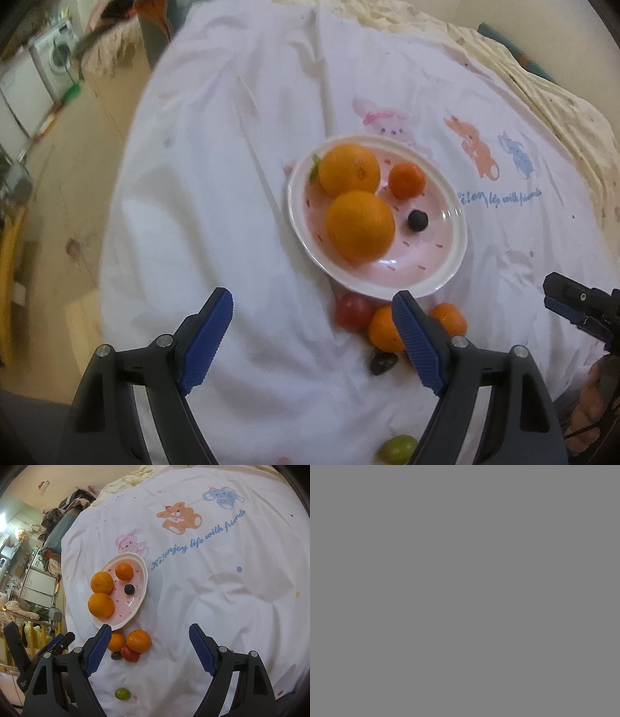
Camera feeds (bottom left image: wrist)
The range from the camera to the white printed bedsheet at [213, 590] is 0.184 metres.
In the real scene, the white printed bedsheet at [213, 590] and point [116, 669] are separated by 0.253 metres, point to point.
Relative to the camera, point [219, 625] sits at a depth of 0.157 metres.
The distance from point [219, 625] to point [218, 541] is 0.160 metres.
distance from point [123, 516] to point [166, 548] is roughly 0.296 metres
